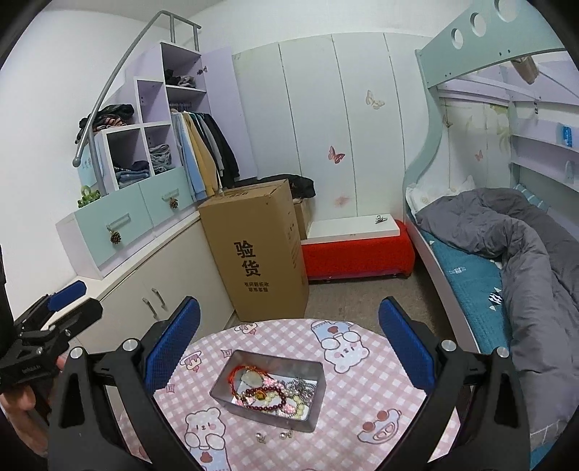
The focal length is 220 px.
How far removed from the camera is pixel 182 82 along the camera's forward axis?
113.7cm

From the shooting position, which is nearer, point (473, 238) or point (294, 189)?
point (473, 238)

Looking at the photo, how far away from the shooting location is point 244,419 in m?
0.250

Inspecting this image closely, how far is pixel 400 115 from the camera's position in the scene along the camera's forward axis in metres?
1.264

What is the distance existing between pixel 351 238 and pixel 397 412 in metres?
1.269

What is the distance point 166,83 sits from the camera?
102.4cm

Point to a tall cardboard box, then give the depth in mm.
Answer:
(261, 246), 1124 mm

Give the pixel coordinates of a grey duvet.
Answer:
(507,246)

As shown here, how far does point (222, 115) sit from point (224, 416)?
1.709 m

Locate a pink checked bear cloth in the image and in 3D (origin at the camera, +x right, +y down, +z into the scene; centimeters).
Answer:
(379,409), at (12.8, 24.4, 22.5)

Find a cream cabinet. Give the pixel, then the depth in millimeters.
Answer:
[155,286], 807 millimeters

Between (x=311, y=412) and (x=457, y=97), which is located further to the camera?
(x=457, y=97)

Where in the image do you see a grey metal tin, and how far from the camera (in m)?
[314, 406], 0.220 m

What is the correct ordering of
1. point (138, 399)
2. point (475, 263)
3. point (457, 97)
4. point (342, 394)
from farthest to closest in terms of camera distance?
point (457, 97) → point (475, 263) → point (342, 394) → point (138, 399)

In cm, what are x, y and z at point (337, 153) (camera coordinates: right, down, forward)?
(34.8, -59.3, 149.9)

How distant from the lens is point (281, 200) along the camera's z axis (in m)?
1.109

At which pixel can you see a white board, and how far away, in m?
(343, 228), 1.526 m

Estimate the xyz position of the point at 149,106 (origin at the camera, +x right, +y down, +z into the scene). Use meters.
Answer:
(-0.852, -0.789, 0.998)

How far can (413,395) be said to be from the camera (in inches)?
8.92

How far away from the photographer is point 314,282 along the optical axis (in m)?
1.659

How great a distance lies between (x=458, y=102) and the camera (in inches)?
42.14

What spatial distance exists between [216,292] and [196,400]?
3.270 feet

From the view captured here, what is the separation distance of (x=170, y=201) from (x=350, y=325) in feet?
3.440
